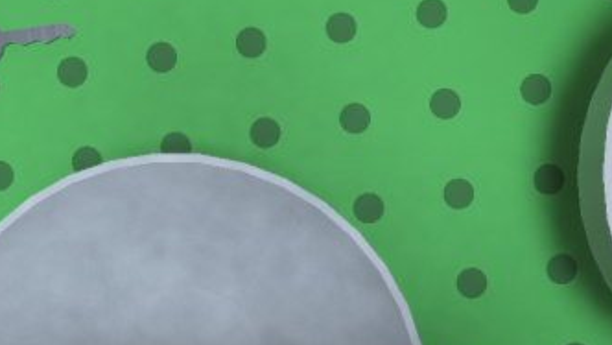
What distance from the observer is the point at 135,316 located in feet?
0.866

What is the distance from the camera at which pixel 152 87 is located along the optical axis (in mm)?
274

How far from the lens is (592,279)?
29.6cm

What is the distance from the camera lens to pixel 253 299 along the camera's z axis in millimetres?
270

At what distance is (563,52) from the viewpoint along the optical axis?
0.300 meters

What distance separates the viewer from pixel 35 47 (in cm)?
26.8

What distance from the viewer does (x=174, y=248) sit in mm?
263

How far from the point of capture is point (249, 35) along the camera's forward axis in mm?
281

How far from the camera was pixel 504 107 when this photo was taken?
0.968 feet
